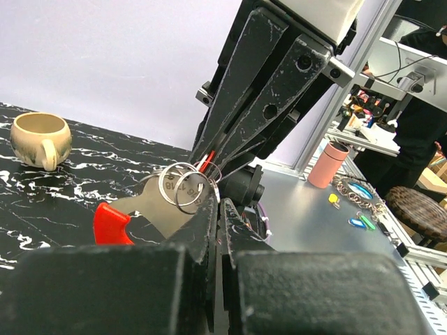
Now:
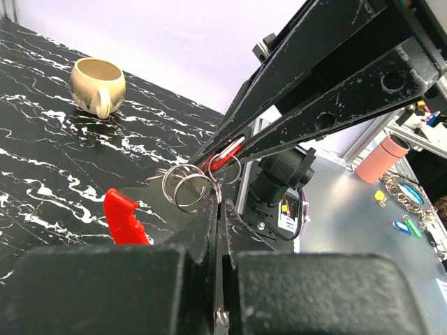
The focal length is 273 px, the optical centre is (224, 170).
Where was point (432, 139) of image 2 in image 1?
[371, 139]
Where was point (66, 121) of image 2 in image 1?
[10, 180]
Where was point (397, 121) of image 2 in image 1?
[338, 128]
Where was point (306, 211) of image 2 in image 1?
[266, 225]
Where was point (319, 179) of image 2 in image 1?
[275, 192]
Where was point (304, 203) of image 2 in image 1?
[264, 218]
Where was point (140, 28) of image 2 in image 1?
[80, 77]
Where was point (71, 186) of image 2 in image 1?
[22, 246]
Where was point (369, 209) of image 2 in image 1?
[325, 212]
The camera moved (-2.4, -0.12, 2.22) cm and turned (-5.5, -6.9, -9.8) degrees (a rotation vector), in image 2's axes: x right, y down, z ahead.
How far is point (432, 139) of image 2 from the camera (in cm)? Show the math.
In image 1: (371, 139)
Lens distortion: small
With the camera's turn undone = (371, 139) rotated by (5.5, 6.9, 9.8) degrees = (424, 140)
Shift in x = 424 - 432 = -8 px, too small to triangulate
Depth by eye ~ 120.0 cm
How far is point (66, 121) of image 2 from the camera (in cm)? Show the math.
In image 1: (10, 180)
Lens distortion: small
With the camera's turn undone = (10, 180) rotated by (5.5, 6.9, 9.8) degrees = (61, 123)
Shift in x = 61 - 66 = -5 px, too small to triangulate
Depth by eye ~ 51.6 cm
